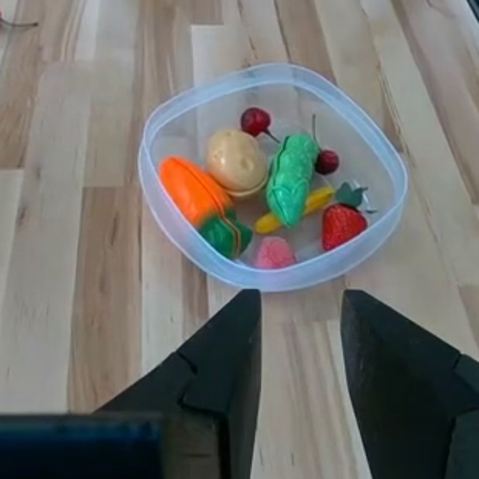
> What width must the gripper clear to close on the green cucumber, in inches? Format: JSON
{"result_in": 1.2}
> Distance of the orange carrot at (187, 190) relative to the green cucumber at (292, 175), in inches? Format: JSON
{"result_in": 2.9}
